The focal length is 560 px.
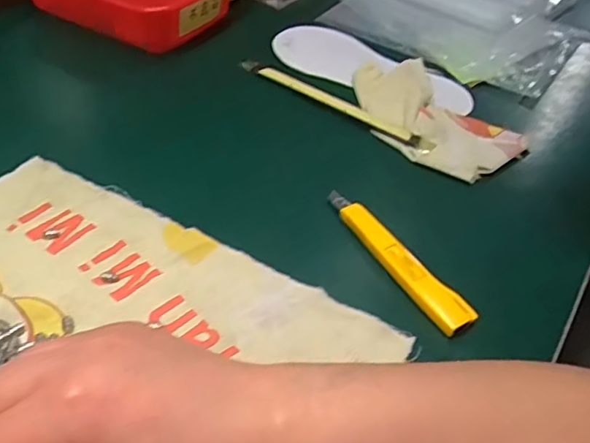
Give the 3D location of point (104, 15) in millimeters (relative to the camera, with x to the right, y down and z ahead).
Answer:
(-181, -195, 530)

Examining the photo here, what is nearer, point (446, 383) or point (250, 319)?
point (446, 383)

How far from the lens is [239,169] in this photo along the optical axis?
0.661m

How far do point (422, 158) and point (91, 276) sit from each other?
26.2 centimetres

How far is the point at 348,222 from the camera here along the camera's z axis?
1.259ft

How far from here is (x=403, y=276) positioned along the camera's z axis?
349 mm

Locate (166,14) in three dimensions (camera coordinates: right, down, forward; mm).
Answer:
(-118, -190, 514)

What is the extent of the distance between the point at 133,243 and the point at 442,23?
41.0cm

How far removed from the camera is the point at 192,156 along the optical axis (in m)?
0.665

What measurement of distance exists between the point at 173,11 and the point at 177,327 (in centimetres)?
32.5

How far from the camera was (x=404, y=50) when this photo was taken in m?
0.589

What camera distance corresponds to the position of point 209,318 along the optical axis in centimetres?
32.9

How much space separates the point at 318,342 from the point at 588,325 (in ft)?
3.462

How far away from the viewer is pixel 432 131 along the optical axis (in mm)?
461

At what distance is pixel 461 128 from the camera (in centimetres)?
46.9

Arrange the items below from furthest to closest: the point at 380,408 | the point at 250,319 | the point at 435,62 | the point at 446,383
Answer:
1. the point at 435,62
2. the point at 250,319
3. the point at 446,383
4. the point at 380,408

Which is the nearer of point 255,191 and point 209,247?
point 209,247

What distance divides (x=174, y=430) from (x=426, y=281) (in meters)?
0.199

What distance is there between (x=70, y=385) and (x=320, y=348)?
16.0cm

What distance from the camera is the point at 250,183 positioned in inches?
26.23

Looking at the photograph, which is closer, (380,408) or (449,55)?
(380,408)

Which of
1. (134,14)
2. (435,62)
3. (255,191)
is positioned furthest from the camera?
(255,191)

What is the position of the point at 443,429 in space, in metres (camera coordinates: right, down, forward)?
(0.064, 0.090, 0.241)
